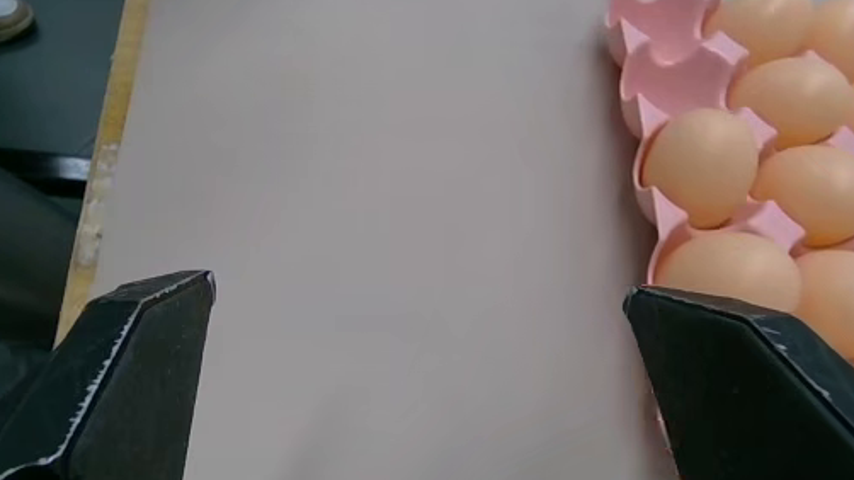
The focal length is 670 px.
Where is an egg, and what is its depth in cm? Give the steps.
Position in the image: (819, 184)
Opposite edges: (793, 218), (850, 155)
Span in the image = √((850 − 793)² + (218 − 155)²) = 85 px
True span ≈ 3.2 cm
Depth = focal length × true span / span in the image = 670 × 3.2 / 85 = 25.2 cm
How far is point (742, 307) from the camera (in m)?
0.08
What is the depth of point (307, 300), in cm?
23.5
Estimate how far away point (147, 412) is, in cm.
7.3
